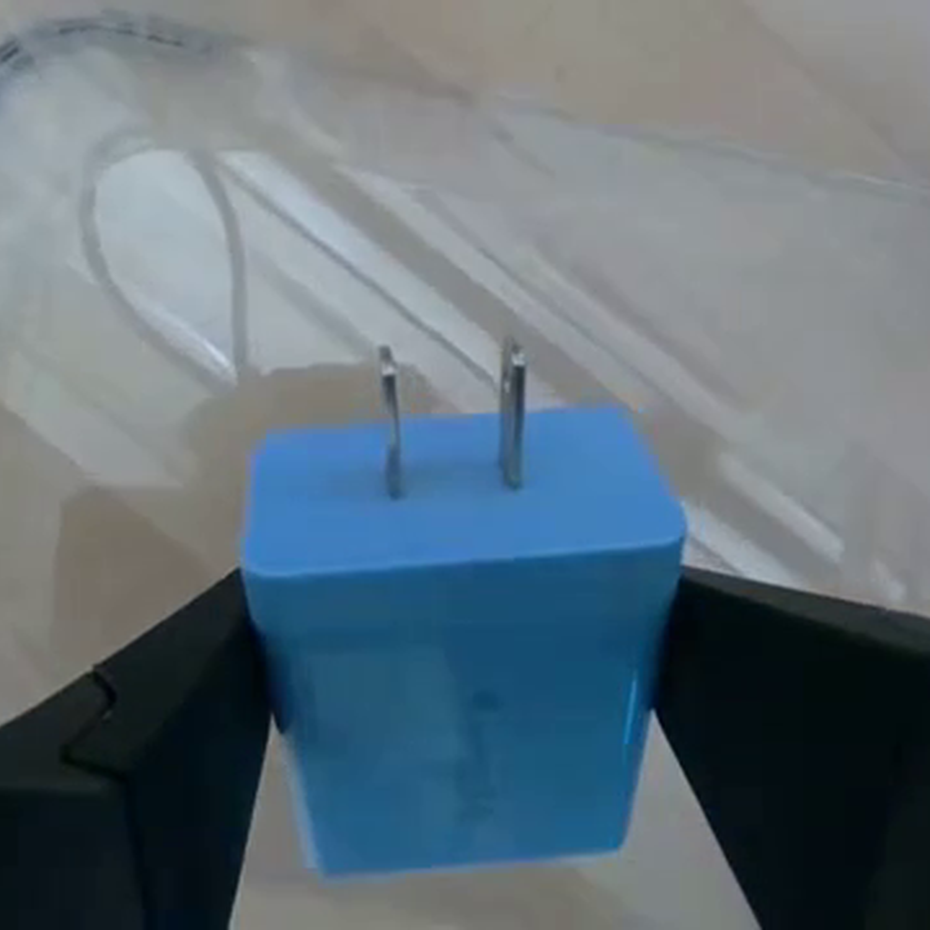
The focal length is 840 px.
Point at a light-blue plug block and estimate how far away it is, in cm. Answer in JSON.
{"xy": [455, 603], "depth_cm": 8.3}
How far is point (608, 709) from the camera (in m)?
0.09
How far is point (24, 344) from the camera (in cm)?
14.6
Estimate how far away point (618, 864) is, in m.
0.16
